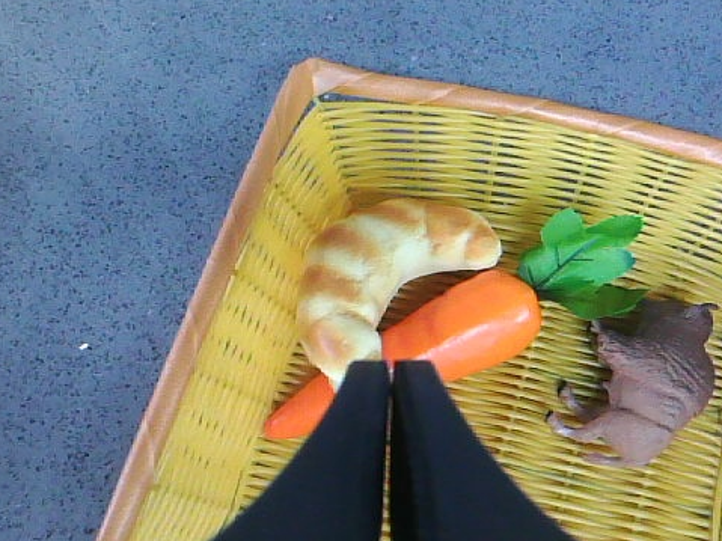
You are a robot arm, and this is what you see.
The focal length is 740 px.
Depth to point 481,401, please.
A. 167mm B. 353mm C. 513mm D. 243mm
B
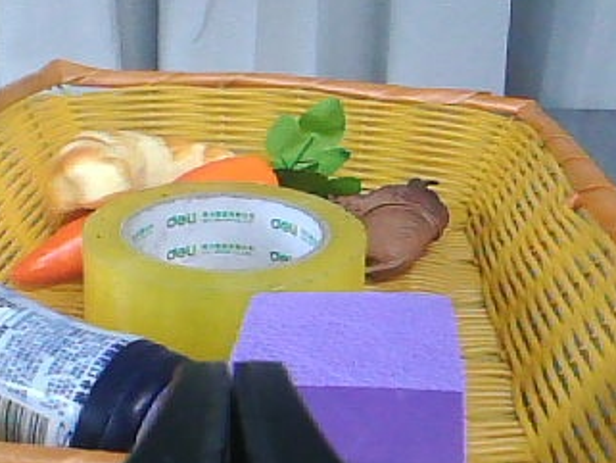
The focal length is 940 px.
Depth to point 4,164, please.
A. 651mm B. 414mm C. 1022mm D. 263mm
B
